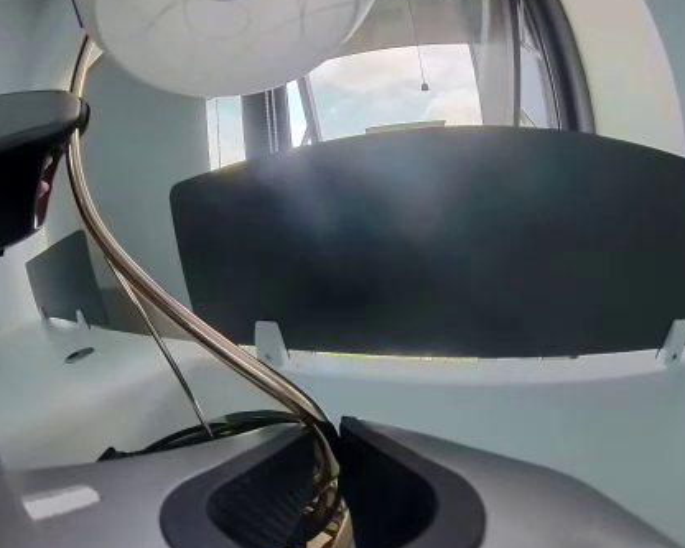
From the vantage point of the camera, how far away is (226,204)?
28.2cm

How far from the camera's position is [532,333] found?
22.0cm

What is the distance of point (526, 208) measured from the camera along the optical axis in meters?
0.199

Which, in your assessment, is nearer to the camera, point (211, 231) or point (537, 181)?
point (537, 181)

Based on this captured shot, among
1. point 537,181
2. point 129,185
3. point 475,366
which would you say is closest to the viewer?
point 537,181

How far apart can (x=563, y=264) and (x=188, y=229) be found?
440mm

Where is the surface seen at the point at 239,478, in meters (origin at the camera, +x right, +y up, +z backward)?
(-0.030, -0.058, -0.055)

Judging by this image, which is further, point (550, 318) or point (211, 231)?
point (211, 231)

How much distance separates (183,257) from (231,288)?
0.307ft

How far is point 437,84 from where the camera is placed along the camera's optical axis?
61.9 cm

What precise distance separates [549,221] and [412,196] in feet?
0.435

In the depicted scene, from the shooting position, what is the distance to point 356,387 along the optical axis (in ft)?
0.819

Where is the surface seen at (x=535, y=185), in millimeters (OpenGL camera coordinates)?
(176, 85, -192)

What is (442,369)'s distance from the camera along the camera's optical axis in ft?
0.872

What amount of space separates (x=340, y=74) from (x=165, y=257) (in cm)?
68.9

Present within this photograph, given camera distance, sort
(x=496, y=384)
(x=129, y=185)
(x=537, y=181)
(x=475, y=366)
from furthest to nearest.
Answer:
(x=129, y=185)
(x=475, y=366)
(x=496, y=384)
(x=537, y=181)

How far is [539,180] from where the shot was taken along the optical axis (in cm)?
19.0

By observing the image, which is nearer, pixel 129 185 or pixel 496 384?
pixel 496 384

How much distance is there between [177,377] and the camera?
11.04 inches

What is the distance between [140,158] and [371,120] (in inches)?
25.08

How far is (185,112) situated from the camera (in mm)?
474

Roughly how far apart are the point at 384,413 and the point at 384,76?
0.808 m

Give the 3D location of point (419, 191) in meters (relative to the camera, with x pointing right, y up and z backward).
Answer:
(0.070, 0.077, -0.223)
